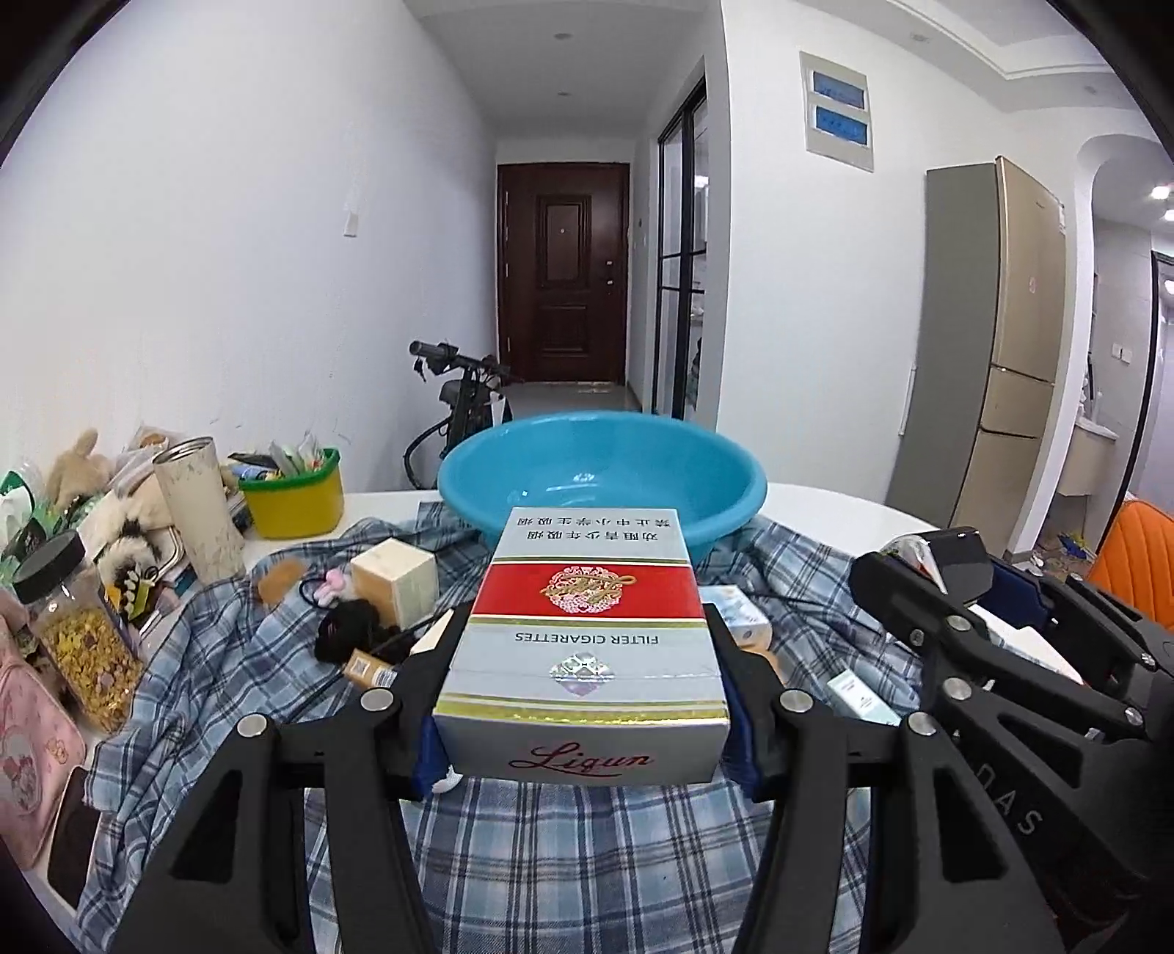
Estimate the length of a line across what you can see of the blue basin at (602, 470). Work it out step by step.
Real size ≈ 32.1 cm
Edges: (440, 467), (765, 499)
Size in the image = √((765 - 440)² + (499 - 467)²) = 327 px
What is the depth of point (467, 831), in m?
0.208
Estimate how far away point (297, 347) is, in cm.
90.5
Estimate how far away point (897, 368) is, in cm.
152.8
